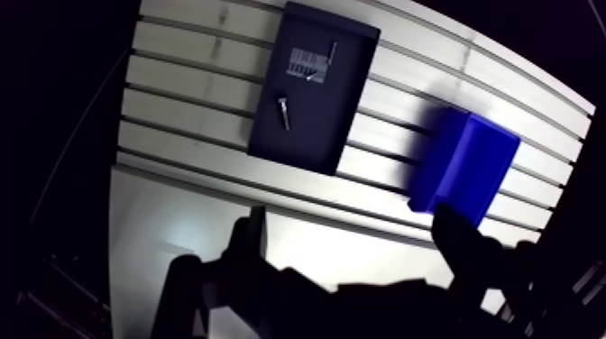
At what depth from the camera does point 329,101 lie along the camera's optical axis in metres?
0.46

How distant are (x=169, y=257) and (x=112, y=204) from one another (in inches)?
5.08

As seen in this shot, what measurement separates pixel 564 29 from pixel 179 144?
1719 mm

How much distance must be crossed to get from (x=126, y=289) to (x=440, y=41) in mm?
670

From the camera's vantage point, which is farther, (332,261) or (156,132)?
(332,261)

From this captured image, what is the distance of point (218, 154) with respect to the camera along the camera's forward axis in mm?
492

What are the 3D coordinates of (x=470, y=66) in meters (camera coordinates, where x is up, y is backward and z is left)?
(0.158, -0.445, -0.267)

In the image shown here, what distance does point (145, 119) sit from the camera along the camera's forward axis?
1.541 ft

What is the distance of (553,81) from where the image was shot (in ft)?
1.47

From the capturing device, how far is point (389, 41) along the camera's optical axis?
0.43m

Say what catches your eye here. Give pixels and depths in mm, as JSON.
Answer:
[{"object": "white printed label", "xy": [305, 64], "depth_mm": 441}]

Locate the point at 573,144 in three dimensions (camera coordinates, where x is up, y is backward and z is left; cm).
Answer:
(5.4, -49.0, -53.7)

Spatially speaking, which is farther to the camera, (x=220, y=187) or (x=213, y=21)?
(x=220, y=187)

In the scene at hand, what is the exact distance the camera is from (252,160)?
496 millimetres

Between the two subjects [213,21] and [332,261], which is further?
[332,261]

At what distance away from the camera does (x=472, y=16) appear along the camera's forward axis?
1.13 metres

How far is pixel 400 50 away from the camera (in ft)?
1.47

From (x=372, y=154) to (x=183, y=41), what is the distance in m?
0.31
